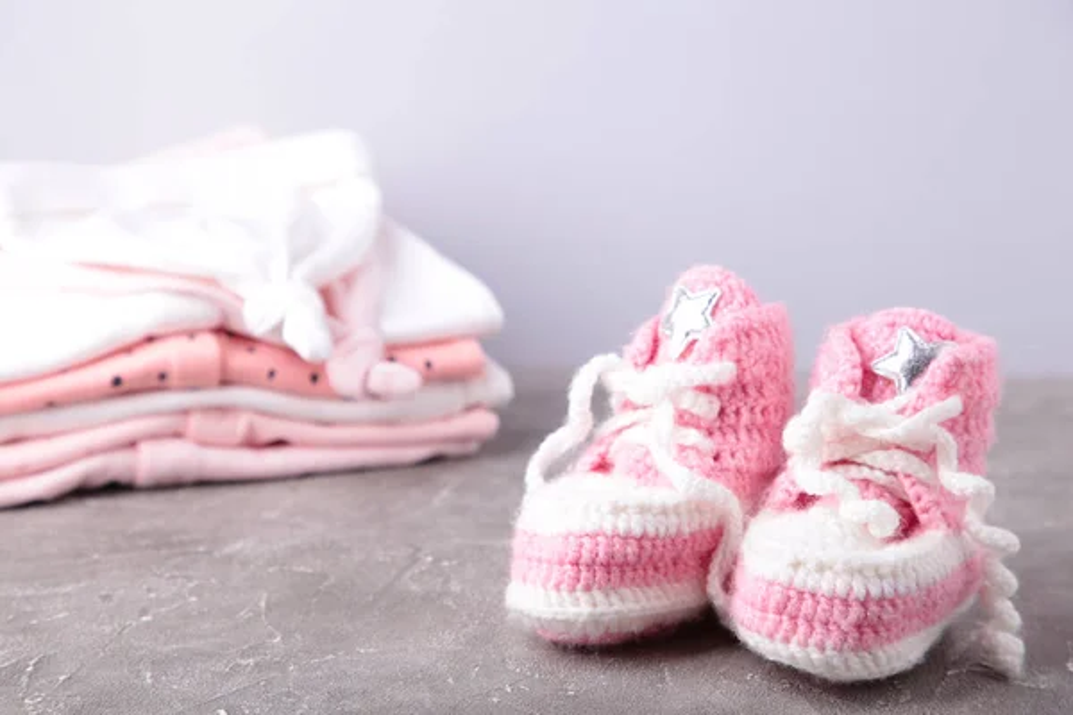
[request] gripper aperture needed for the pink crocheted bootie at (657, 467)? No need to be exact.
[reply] 5cm
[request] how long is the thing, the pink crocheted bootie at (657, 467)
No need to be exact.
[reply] 9cm
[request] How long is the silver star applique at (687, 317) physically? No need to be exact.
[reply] 2cm
